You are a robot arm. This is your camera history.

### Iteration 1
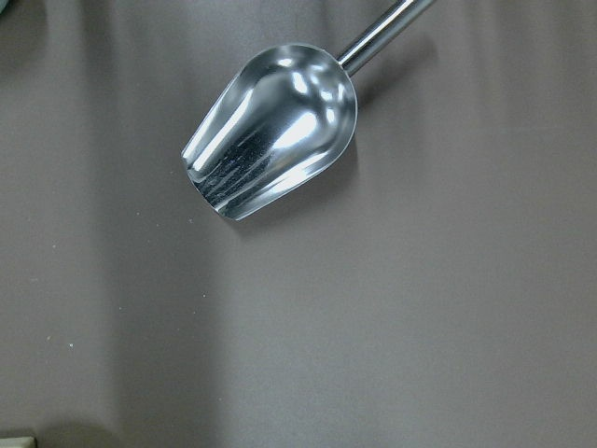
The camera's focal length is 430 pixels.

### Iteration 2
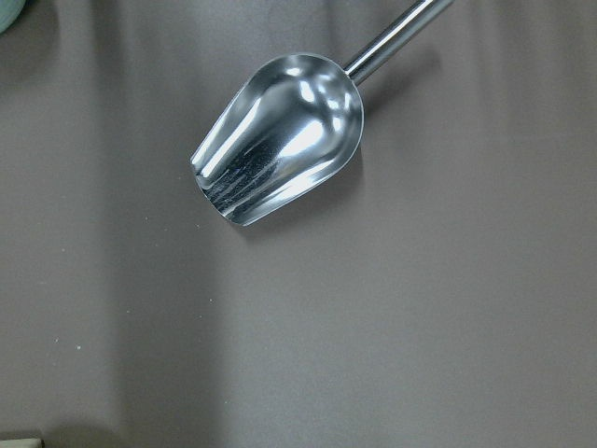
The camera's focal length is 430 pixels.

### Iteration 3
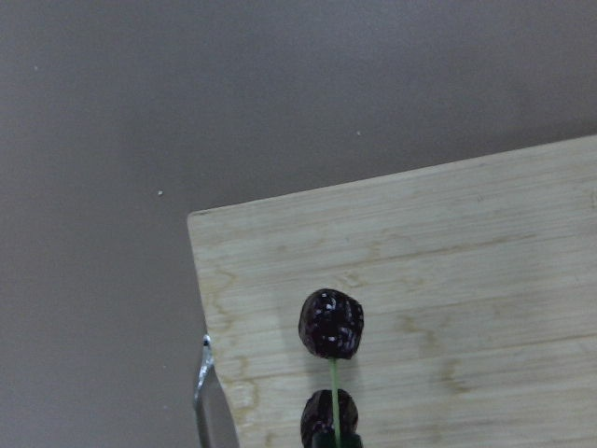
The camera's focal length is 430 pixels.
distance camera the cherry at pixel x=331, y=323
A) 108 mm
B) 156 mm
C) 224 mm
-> B
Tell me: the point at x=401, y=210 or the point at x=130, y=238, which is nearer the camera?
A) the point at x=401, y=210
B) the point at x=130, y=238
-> A
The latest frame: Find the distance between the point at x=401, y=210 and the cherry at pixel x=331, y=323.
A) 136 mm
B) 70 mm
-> B
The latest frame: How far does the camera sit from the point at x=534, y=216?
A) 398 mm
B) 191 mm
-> B
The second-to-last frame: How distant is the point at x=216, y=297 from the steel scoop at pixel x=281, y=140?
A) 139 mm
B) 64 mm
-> A
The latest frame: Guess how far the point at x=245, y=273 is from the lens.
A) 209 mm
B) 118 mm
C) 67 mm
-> A
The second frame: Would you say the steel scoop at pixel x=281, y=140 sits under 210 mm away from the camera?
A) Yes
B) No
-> B
